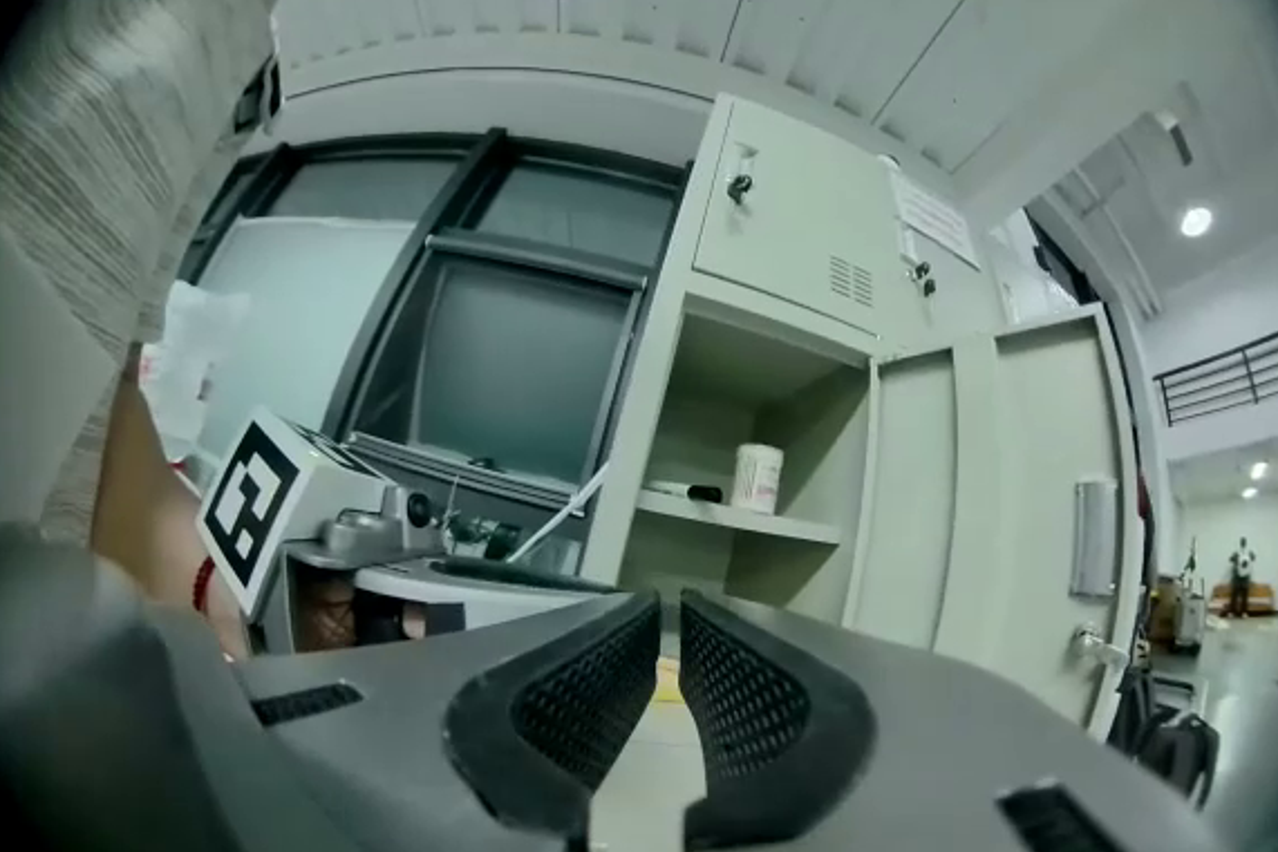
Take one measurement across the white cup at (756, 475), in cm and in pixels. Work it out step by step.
Real size ≈ 7.3 cm
Edges: (752, 510), (761, 446)
Size in the image = √((761 - 752)² + (510 - 446)²) = 65 px
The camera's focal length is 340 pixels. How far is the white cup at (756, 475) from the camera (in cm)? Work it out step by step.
Depth = focal length × real size / size in the image = 340 × 7.3 / 65 = 38.2 cm
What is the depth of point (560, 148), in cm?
128.0
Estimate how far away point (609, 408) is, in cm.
109.1
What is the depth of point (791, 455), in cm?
57.0
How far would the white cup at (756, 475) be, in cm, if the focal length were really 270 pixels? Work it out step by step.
Depth = focal length × real size / size in the image = 270 × 7.3 / 65 = 30.3 cm
